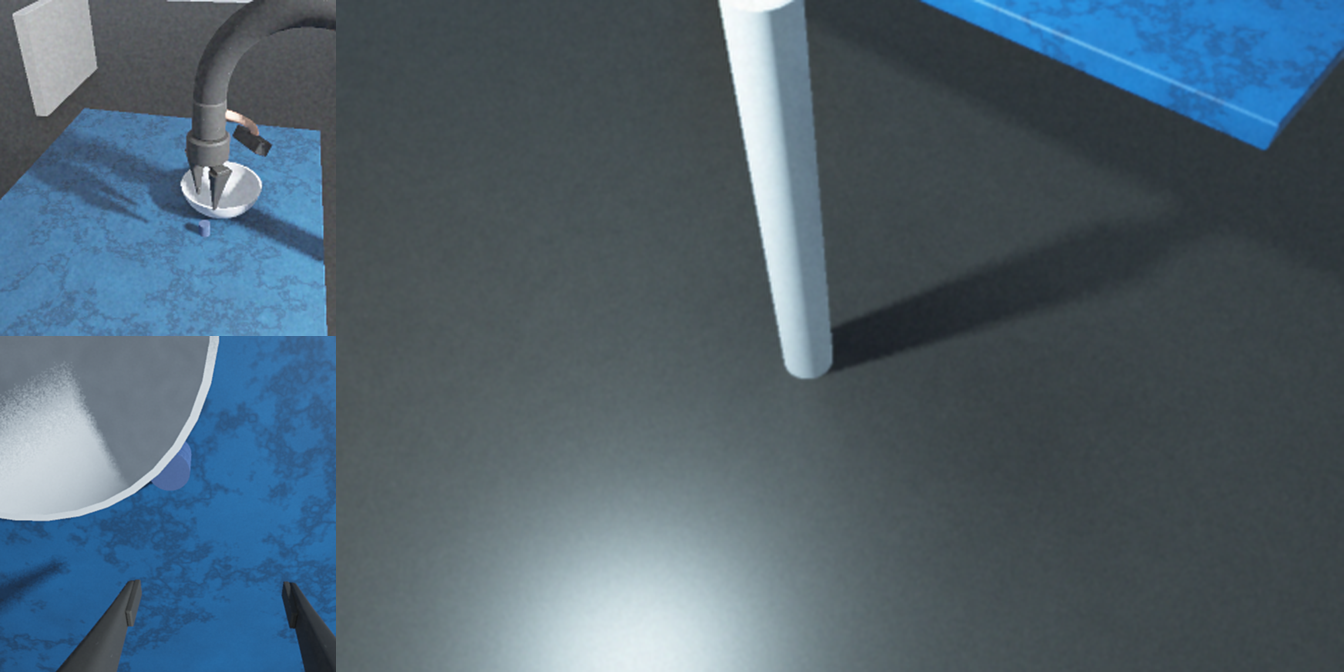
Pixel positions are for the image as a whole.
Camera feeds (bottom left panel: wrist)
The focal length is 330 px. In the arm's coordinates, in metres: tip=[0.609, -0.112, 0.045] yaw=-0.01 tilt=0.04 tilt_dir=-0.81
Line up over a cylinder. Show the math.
Cylinder: pixel (175, 471)
Where the gripper would land: (207, 469)
Error right in the image ≈ -0.016 m
Error up in the image ≈ 0.010 m
Image right, in the arm's axes = (cos(yaw), sin(yaw)) = (cos(-0.01), sin(-0.01)) = (1.000, -0.010)
Image up, in the arm's axes = (-sin(yaw), cos(yaw)) = (0.010, 1.000)
Move = error right · image right + error up · image up = -0.016 · (1.000, -0.010) + 0.010 · (0.010, 1.000) = (-0.016, 0.010) m
Goal = tip + move = (0.609, -0.112) + (-0.016, 0.010) = (0.593, -0.102) m
Length of the move = √((-0.016)² + 0.010²) = 0.019 m
Lined up before the move (within 0.02 m)? 0.019 < 0.02, so yes
